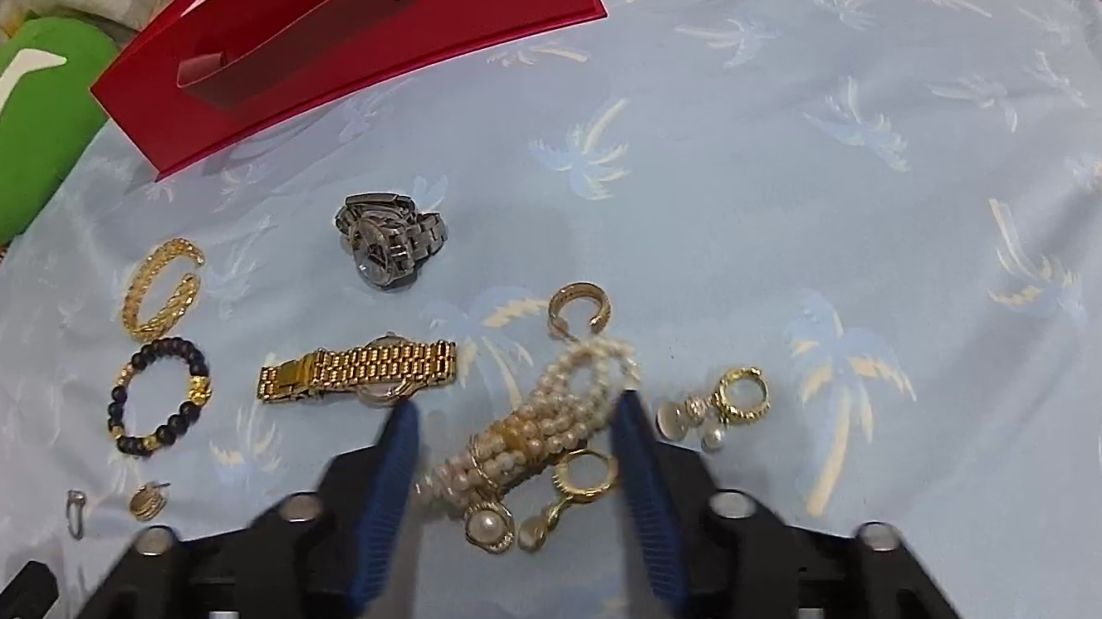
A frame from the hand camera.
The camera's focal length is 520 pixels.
The real width of the silver watch at (387, 236) is roughly 3.0 cm.
The camera sees the silver watch at (387, 236) at a depth of 16.3 cm.
